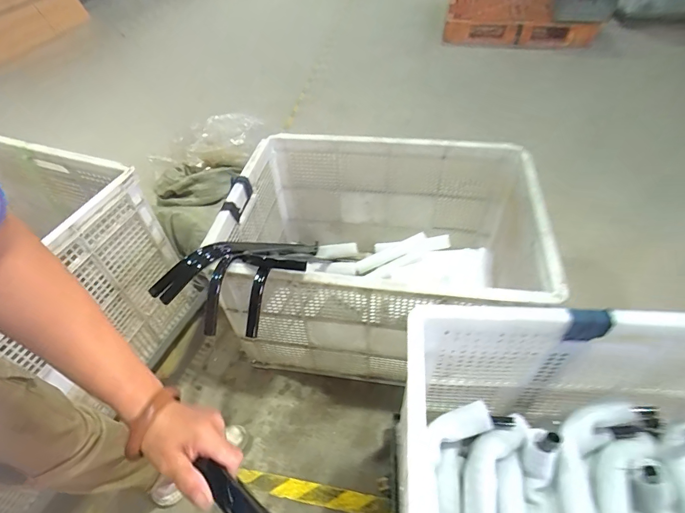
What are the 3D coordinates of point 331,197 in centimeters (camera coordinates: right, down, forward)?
(-4.2, -22.1, 143.1)

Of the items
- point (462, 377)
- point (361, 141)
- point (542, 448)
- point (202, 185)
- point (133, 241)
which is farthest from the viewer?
point (202, 185)

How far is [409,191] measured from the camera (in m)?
1.36

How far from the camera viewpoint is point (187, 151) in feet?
4.76

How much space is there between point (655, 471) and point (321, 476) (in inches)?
29.63

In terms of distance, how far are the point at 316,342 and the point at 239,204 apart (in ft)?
1.48

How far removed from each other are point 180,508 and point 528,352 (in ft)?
3.13

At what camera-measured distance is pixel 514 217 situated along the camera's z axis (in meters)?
1.37

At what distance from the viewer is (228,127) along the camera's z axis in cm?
148.4

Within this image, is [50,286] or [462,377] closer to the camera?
[50,286]

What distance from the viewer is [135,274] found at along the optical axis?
1.07m

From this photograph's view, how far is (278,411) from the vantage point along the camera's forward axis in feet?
3.88

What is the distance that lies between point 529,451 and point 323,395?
2.137 feet

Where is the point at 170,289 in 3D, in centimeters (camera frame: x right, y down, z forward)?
(-39.5, 7.7, 88.7)

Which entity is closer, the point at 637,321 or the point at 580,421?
the point at 637,321

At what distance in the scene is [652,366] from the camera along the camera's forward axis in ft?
2.33

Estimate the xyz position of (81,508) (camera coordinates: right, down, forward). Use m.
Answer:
(-0.702, 0.679, 1.038)

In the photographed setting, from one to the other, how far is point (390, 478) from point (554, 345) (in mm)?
567

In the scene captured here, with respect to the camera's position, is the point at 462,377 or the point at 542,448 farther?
the point at 462,377

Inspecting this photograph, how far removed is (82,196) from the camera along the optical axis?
3.690 ft

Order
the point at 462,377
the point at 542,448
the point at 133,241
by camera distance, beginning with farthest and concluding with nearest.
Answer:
the point at 133,241 > the point at 462,377 > the point at 542,448

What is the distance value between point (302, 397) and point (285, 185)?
0.74 metres

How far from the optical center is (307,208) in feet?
4.86
